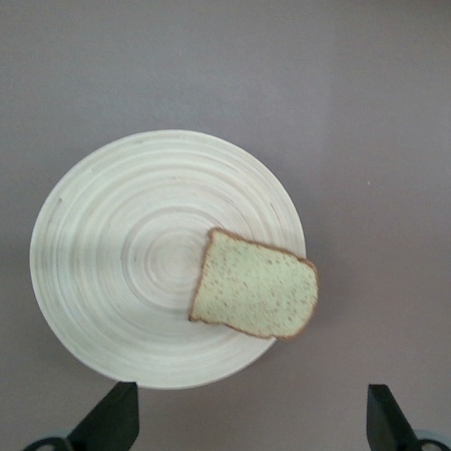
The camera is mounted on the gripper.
Q: in the gripper frame, how should the end effector translate to align with the plate seen at (118,241)? -> Aligning the claw with the plate seen at (118,241) in the gripper's own frame takes 17.2 cm left and 4.2 cm up.
how much further does the gripper need to advance to be level with the plate seen at (118,241) -> The approach depth from the fingertips to the plate seen at (118,241) is about 27.9 cm.
Is the bread seen at (257,290) inside 56 cm of the manipulator's finger tips? (yes/no) -> yes
